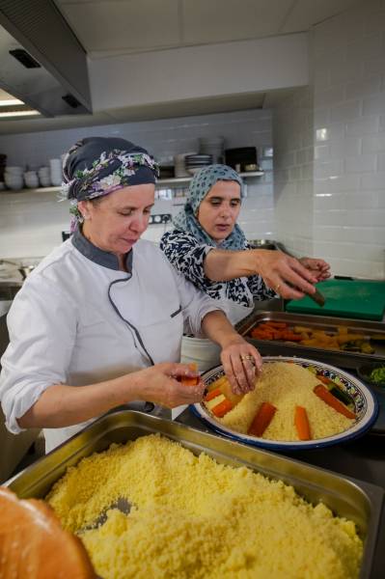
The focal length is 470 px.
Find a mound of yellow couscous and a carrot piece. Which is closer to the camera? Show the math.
Mound of yellow couscous: pixel (200, 519), depth ≈ 72.1 cm
Carrot piece: pixel (332, 400), depth ≈ 102.3 cm
Compare the depths: 72.1 < 102.3
Closer: mound of yellow couscous
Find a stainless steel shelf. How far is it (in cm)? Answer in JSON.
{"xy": [159, 182], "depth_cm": 312.3}
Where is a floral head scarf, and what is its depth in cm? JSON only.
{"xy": [103, 170], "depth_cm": 99.0}
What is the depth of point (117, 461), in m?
0.85
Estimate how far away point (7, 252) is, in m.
3.61
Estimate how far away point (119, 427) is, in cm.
91.6
